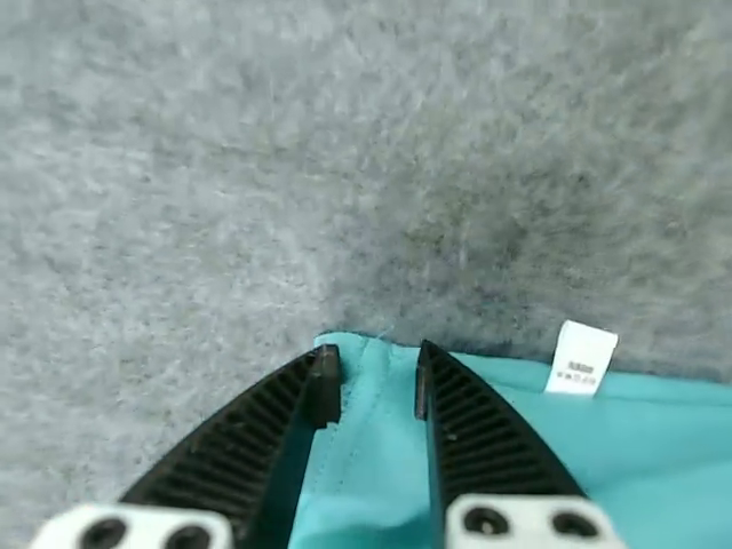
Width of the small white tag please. approx. 1.4 cm
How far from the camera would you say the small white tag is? approx. 13.4 cm
